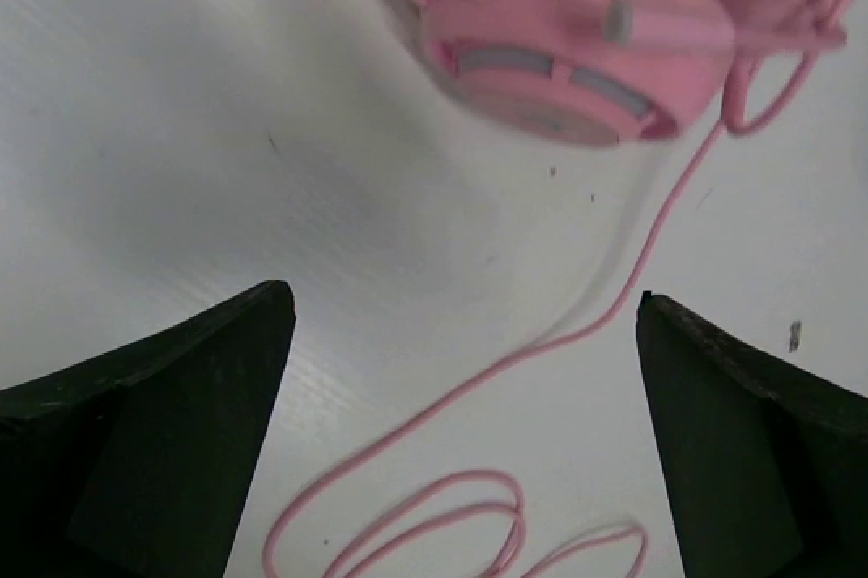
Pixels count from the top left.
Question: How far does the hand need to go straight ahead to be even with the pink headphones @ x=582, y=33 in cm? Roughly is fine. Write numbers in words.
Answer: Six centimetres.

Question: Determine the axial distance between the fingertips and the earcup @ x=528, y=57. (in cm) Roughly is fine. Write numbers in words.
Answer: Seven centimetres.

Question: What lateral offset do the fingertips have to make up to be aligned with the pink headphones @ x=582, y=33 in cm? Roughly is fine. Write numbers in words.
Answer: Three centimetres to the right.

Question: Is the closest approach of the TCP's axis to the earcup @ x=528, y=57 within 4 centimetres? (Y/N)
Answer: Y.

